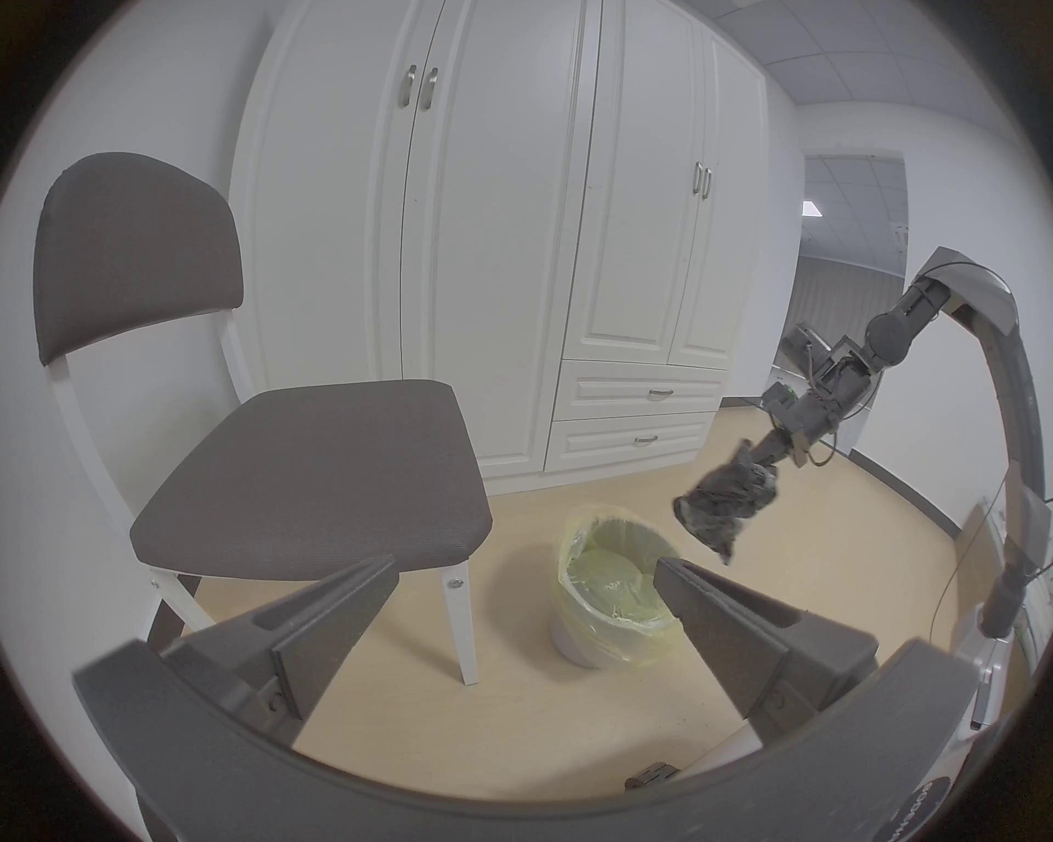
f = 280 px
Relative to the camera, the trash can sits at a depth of 0.339 m.
